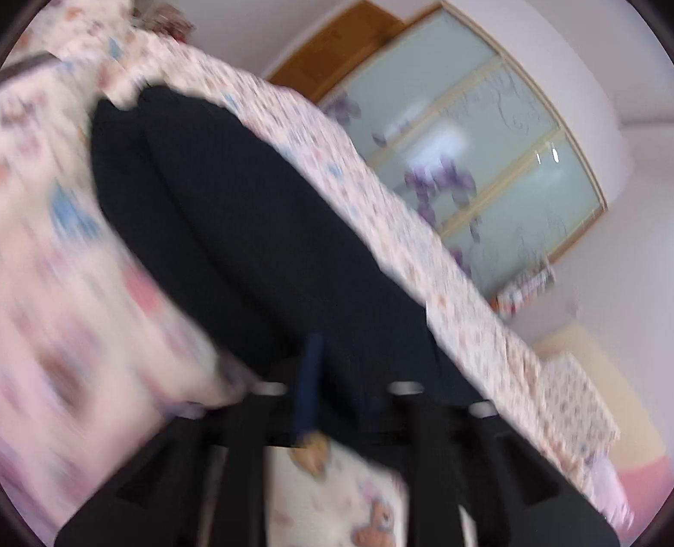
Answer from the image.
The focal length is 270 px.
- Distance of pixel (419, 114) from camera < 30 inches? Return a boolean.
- false
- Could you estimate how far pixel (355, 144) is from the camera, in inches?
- 82.4 inches
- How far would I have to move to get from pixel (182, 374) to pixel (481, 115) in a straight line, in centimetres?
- 250.8 centimetres
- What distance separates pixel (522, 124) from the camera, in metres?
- 1.628 metres
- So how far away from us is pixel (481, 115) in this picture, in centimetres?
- 172.1 centimetres
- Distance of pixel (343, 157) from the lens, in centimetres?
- 82.2 centimetres
